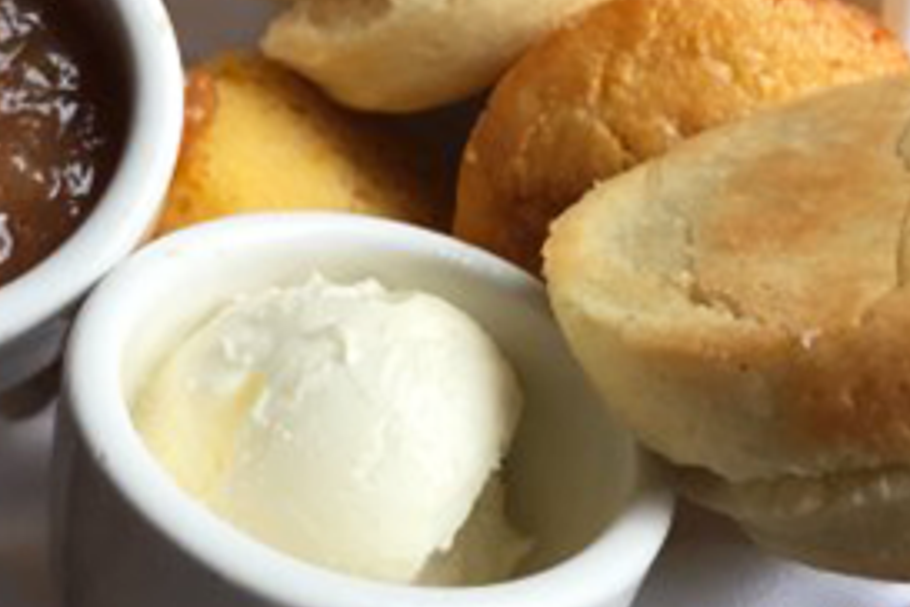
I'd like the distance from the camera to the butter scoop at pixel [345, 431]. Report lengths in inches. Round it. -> about 13 inches
